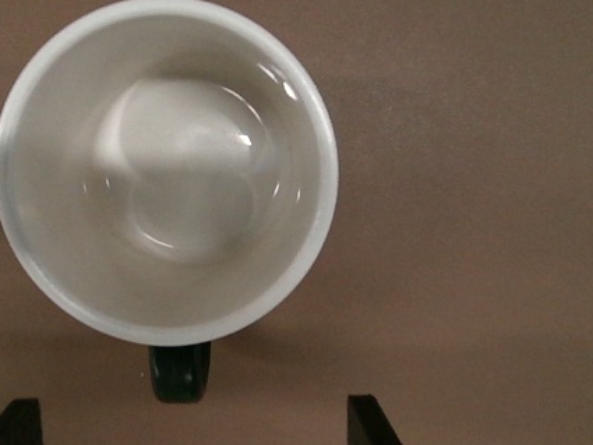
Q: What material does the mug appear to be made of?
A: Glazed ceramic
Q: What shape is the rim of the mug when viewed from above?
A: The rim is round, like a circle.
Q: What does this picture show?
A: A mug with a white interior and a dark green handle is seen from above on a plain brown surface, with two dark gripper tips at the bottom edge.
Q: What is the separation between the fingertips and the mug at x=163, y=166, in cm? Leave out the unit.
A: 10.5
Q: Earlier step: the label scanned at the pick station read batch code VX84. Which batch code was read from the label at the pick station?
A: VX84
